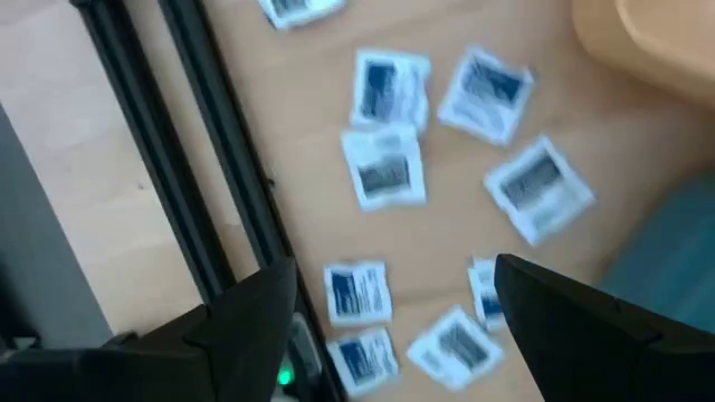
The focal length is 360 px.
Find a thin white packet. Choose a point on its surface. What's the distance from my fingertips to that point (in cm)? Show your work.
Where the fingertips would meet: at (394, 267), depth ≈ 11.0 cm
Thin white packet: at (355, 279), depth ≈ 26.3 cm
Ahead = object depth - fingertip depth = 26.3 - 11.0 = 15.3 cm
Right of the fingertips ≈ -1.3 cm
Down from the fingertips ≈ 3.6 cm
Straight-line distance = √(ahead² + right² + down²) = √(15.3² + (-1.3)² + 3.6²) = 15.8 cm
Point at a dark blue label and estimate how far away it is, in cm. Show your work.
Pixel: (378, 96)
Edges: (375, 118), (383, 64)
Span in the image = √((383 - 375)² + (118 - 64)²) = 55 px
True span ≈ 3.4 cm
Depth = focal length · true span / span in the image = 360 · 3.4 / 55 = 22.3 cm
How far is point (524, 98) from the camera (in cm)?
21.9
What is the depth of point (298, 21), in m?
0.23
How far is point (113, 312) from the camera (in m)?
0.30
